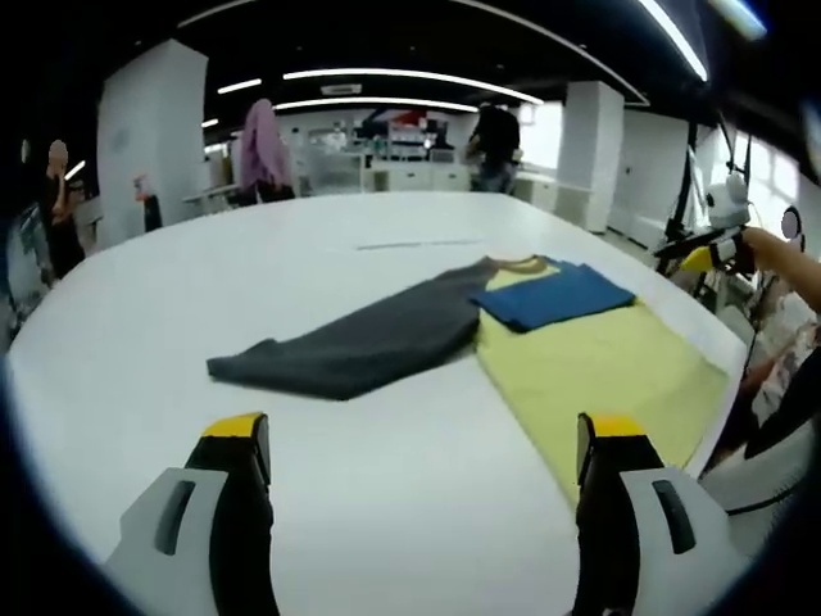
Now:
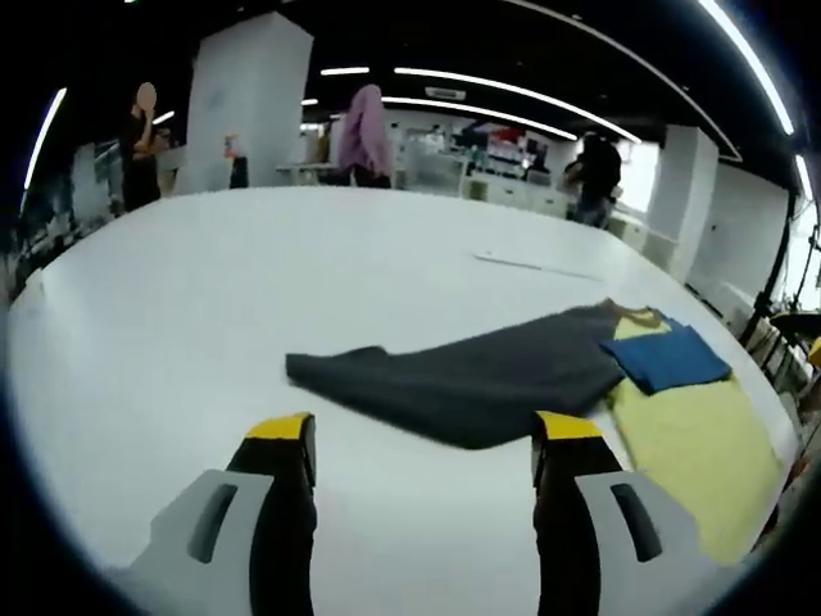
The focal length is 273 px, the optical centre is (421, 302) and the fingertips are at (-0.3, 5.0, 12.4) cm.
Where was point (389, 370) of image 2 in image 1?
[280, 353]
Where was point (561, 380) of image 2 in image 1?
[425, 334]
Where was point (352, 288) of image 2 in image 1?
[254, 298]
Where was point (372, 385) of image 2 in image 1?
[269, 367]
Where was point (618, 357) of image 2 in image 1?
[486, 305]
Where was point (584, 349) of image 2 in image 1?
[451, 305]
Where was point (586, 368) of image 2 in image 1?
[451, 321]
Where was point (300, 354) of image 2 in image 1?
[217, 358]
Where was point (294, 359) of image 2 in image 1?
[213, 362]
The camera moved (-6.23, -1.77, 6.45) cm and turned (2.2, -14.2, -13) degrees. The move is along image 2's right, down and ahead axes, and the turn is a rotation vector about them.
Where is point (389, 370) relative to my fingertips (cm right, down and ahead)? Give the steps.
Same point in image 1: (280, 353)
Lens distortion: too large to triangulate
Estimated depth ≈ 21.1 cm
Right of the camera ≈ -2.6 cm
Down from the camera ≈ 5.4 cm
Offset = (right, down, depth) − fingertips = (-2.6, 5.4, 21.1) − (-0.3, 5.0, 12.4) = (-2.3, 0.4, 8.7) cm
Would the fingertips close on that exact spot? no
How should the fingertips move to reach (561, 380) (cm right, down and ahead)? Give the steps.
Same point in image 1: (425, 334)
Lens distortion: too large to triangulate
Estimated depth ≈ 21.6 cm
Right of the camera ≈ 12.5 cm
Down from the camera ≈ 7.1 cm
Offset = (right, down, depth) − fingertips = (12.5, 7.1, 21.6) − (-0.3, 5.0, 12.4) = (12.8, 2.1, 9.2) cm
Would the fingertips close on that exact spot? no
